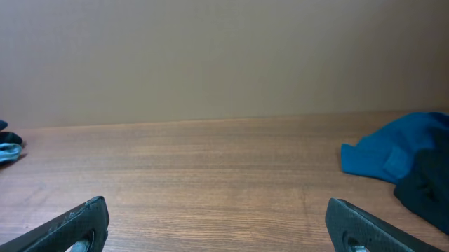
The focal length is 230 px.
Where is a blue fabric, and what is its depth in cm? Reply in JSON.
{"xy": [12, 152], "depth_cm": 53.3}
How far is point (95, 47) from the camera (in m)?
0.574
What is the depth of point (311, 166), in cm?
40.7
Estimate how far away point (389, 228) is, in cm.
6.6
